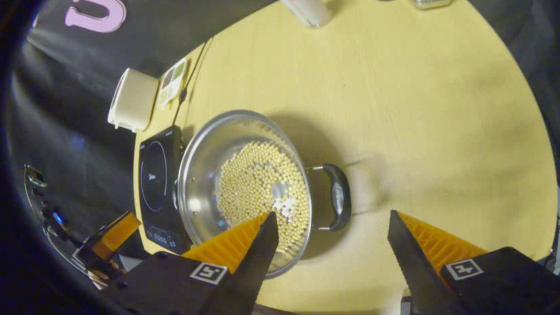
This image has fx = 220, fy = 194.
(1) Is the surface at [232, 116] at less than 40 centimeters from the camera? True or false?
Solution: True.
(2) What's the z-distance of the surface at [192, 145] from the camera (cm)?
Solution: 34.8 centimeters.
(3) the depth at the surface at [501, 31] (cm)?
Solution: 31.7 centimeters.
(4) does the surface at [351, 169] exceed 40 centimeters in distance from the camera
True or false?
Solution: False.
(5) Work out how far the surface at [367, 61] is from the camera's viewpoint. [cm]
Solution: 27.2 centimeters.
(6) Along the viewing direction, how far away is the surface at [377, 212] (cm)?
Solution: 24.2 centimeters.
